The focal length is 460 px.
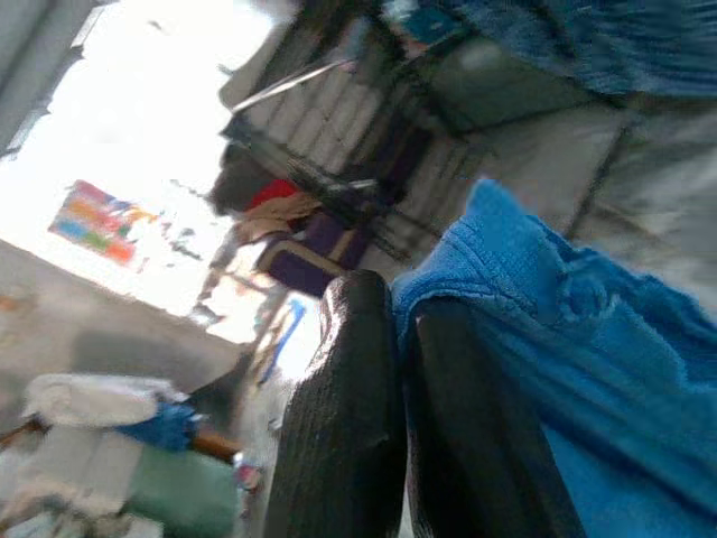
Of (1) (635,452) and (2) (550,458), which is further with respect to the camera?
(1) (635,452)

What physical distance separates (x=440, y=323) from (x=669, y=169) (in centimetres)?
118.1

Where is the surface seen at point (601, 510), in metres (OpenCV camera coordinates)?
(0.050, 0.051, 0.095)

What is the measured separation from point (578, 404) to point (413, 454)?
0.046 meters

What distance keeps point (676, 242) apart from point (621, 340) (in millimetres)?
1027

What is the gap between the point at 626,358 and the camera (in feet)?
0.300

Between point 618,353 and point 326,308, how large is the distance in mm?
60

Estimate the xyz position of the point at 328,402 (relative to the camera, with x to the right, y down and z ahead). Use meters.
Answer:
(-0.004, 0.018, 0.061)

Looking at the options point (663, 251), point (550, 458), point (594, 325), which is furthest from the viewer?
point (663, 251)

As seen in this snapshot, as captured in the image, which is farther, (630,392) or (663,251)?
(663,251)

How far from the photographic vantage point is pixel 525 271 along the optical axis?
91 mm

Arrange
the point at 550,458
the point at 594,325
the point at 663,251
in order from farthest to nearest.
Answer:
1. the point at 663,251
2. the point at 594,325
3. the point at 550,458

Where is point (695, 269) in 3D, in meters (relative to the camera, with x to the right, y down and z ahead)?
(0.651, 0.003, 0.880)

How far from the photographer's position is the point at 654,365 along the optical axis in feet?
0.297

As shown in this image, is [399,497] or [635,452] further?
[635,452]

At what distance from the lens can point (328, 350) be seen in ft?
0.238

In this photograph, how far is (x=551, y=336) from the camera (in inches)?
3.57

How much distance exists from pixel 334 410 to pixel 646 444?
7.3 centimetres

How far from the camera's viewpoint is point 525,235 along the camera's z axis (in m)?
0.095

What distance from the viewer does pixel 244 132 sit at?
1165 millimetres

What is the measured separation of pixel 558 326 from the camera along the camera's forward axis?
90 millimetres

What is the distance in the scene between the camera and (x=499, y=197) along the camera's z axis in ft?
0.337
